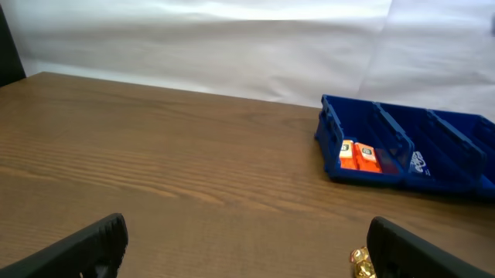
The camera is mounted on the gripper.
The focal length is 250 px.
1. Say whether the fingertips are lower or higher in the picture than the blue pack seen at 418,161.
Lower
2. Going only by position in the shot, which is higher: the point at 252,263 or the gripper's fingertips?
The gripper's fingertips
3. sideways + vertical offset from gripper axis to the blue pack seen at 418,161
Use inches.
Right: 10.5 inches, down: 5.4 inches
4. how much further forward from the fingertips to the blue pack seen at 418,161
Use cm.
About 29.0 centimetres
